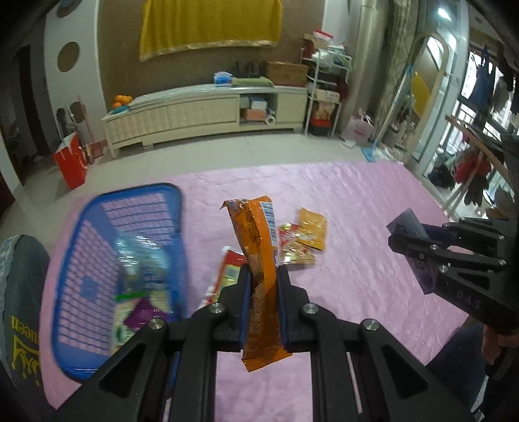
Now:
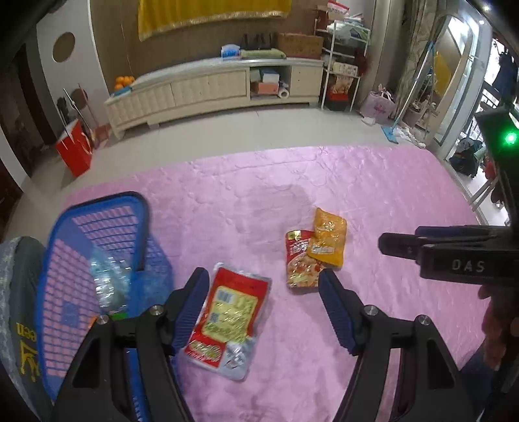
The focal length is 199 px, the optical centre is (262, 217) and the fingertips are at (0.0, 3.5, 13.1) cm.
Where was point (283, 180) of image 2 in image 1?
[274, 189]
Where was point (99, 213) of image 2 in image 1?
[130, 199]
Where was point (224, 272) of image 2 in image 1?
[231, 254]
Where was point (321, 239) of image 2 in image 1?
[306, 230]
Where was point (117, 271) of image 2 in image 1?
[147, 249]
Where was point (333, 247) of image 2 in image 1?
[317, 236]
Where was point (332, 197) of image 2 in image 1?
[313, 201]
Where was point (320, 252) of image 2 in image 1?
[306, 239]
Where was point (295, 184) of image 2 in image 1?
[283, 192]
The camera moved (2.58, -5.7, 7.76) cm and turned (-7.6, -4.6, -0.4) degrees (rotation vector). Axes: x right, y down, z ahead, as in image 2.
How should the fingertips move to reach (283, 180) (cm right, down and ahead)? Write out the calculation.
In image 1: (274, 189)
Lens distortion: small
Without the rotation = (274, 189) rotated by (7.6, 4.6, 0.4) degrees = (291, 161)
Parallax in y = 161 - 180 = -19 px
Pixels from centre = 161 - 217 = -56 px
Depth = (focal length * move down - pixels from centre * move ahead) / parallax = (199 * (-5.7) - (-56) * 7.76) / (-19) = (-1134.3 - (-434.56)) / (-19) = -699.74 / (-19) = 36.8 cm
Right of the camera ~ 4.0 cm
Down from the camera ~ -6.9 cm
From the fingertips = (right, down, depth) - fingertips = (4.0, -6.9, 36.8) - (0.0, 3.5, 13.1) = (4.0, -10.4, 23.7) cm
Between the fingers? no
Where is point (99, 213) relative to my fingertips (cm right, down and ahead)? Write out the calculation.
In image 1: (130, 199)
Lens distortion: too large to triangulate
Estimated depth ~ 19.8 cm
Right of the camera ~ -21.7 cm
Down from the camera ~ -0.6 cm
From the fingertips = (right, down, depth) - fingertips = (-21.7, -0.6, 19.8) - (0.0, 3.5, 13.1) = (-21.7, -4.1, 6.7) cm
Between the fingers? no
